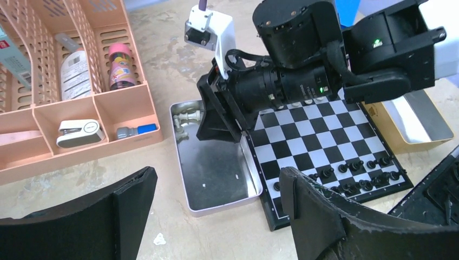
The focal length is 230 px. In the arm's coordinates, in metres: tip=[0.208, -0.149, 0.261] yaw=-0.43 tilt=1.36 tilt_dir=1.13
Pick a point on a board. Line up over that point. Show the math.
Board: pixel (316, 136)
Where the gripper would land: (211, 229)
Offset right in the image: about 0.192 m
Offset up in the image: about 0.167 m
Image right, in the arm's axes = (cos(yaw), sin(yaw)) = (cos(-0.43), sin(-0.43)) = (0.909, -0.417)
Image up, in the arm's axes = (-sin(yaw), cos(yaw)) = (0.417, 0.909)
Move = offset right * image right + offset up * image up = 0.192 * (0.909, -0.417) + 0.167 * (0.417, 0.909) = (0.244, 0.072) m
Goal = tip + move = (0.208, -0.149) + (0.244, 0.072) = (0.452, -0.077) m
Distance to move = sqrt(0.244^2 + 0.072^2) = 0.254 m
Lined up to begin with (within 0.02 m)? 0.254 >= 0.02, so no
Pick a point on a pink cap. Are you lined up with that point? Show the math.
Pink cap: pixel (118, 47)
Where the gripper would land: (211, 229)
Offset right in the image: about -0.204 m
Offset up in the image: about 0.327 m
Image right, in the arm's axes = (cos(yaw), sin(yaw)) = (cos(-0.43), sin(-0.43)) = (0.909, -0.417)
Image up, in the arm's axes = (-sin(yaw), cos(yaw)) = (0.417, 0.909)
Move = offset right * image right + offset up * image up = -0.204 * (0.909, -0.417) + 0.327 * (0.417, 0.909) = (-0.049, 0.382) m
Goal = tip + move = (0.208, -0.149) + (-0.049, 0.382) = (0.159, 0.233) m
Distance to move = sqrt((-0.049)^2 + 0.382^2) = 0.385 m
Lined up (within 0.02 m)? 0.385 >= 0.02, so no
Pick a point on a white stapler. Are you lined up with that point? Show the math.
White stapler: pixel (82, 132)
Where the gripper would land: (211, 229)
Offset right in the image: about -0.209 m
Offset up in the image: about 0.127 m
Image right, in the arm's axes = (cos(yaw), sin(yaw)) = (cos(-0.43), sin(-0.43)) = (0.909, -0.417)
Image up, in the arm's axes = (-sin(yaw), cos(yaw)) = (0.417, 0.909)
Move = offset right * image right + offset up * image up = -0.209 * (0.909, -0.417) + 0.127 * (0.417, 0.909) = (-0.137, 0.203) m
Goal = tip + move = (0.208, -0.149) + (-0.137, 0.203) = (0.071, 0.054) m
Distance to move = sqrt((-0.137)^2 + 0.203^2) = 0.245 m
Lined up (within 0.02 m)? 0.245 >= 0.02, so no
